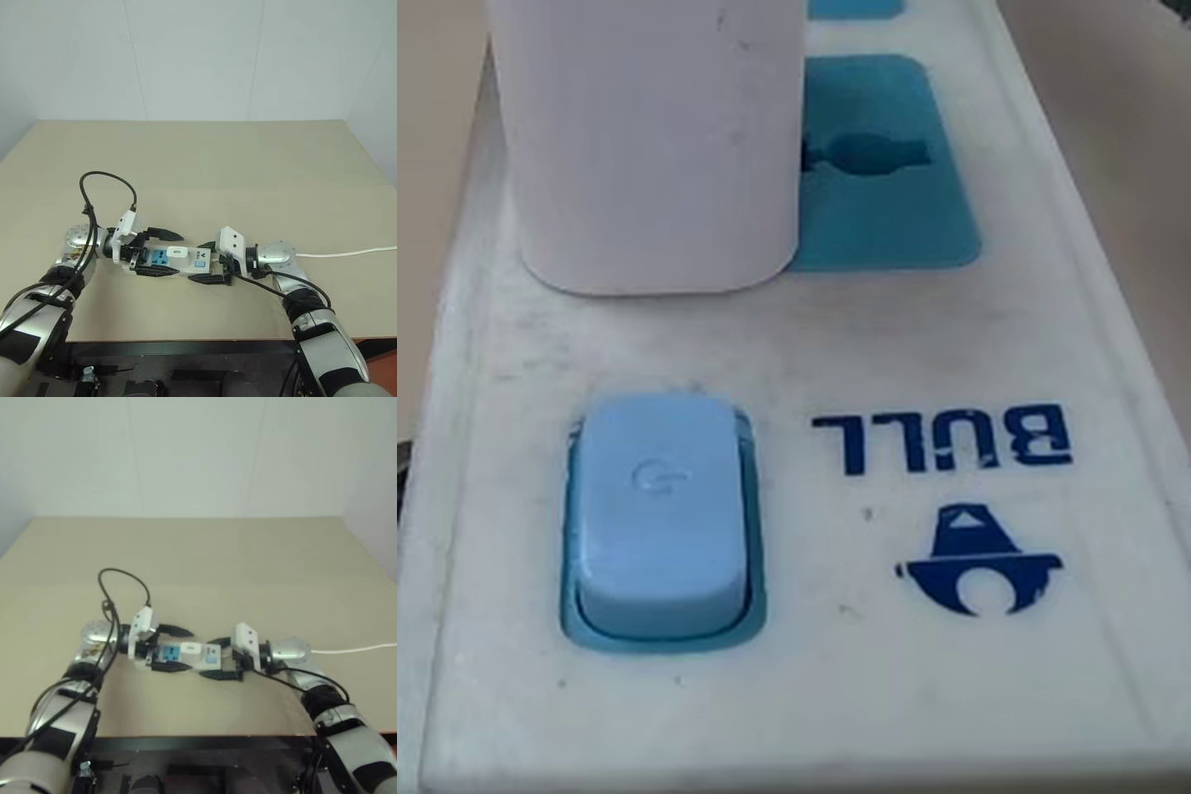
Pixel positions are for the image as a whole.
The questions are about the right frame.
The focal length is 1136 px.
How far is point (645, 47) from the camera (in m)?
0.077
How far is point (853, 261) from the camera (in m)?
0.091
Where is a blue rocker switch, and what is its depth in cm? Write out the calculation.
Location: (656, 520)
Edge pixels: (569, 517), (744, 517)
Apparent size = 744 − 569 = 175 px
True size ≈ 1.1 cm
Depth = focal length × true size / apparent size = 1136 × 1.1 / 175 = 7.1 cm
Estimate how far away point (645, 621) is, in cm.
6.8
